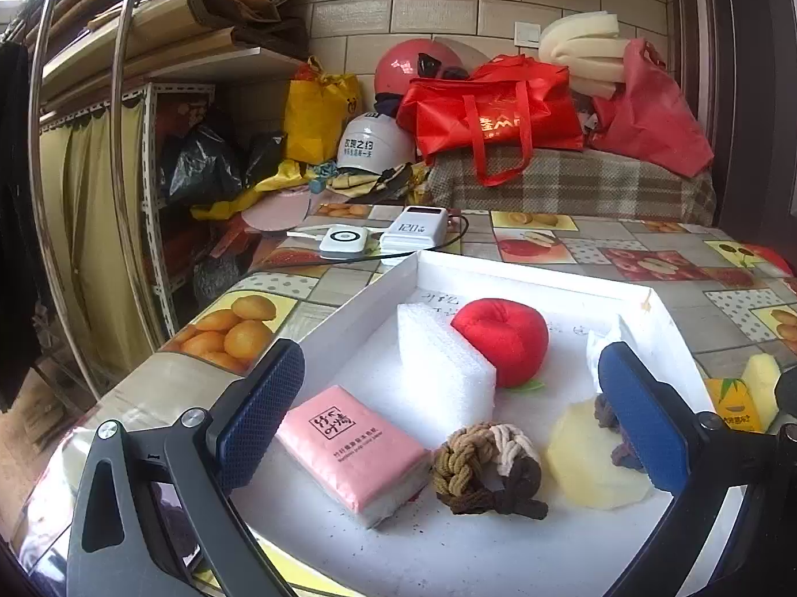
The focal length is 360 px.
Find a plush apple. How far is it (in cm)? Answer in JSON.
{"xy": [508, 333], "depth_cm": 21.9}
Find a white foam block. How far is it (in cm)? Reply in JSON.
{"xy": [447, 387], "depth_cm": 18.7}
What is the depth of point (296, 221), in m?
0.767
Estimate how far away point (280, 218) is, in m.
0.789
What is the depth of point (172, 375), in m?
0.197
